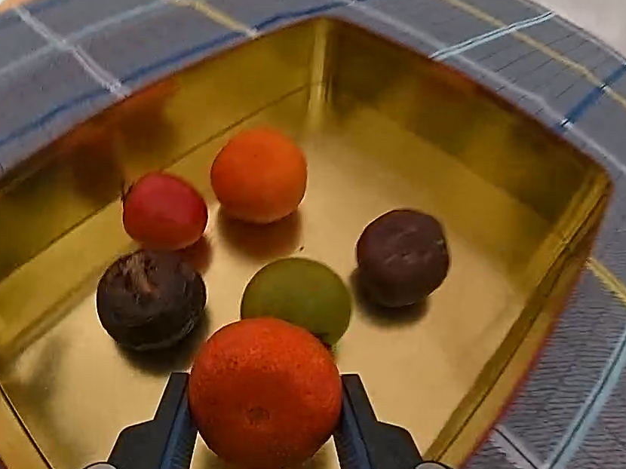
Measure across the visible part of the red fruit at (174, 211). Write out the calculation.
Real span ≈ 3.4 cm
Endpoints: (123, 208), (208, 213)
Span in pixels = sqrt((208 - 123)^2 + (213 - 208)^2) = 85 px
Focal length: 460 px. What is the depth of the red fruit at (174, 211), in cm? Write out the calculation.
Distance from the camera = focal length * real span / span in pixels = 460 * 3.4 / 85 = 18.4 cm
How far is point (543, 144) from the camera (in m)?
0.178
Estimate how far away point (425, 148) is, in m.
0.232
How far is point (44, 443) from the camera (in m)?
0.147
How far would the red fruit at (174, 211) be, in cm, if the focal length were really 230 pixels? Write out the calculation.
Distance from the camera = focal length * real span / span in pixels = 230 * 3.4 / 85 = 9.2 cm
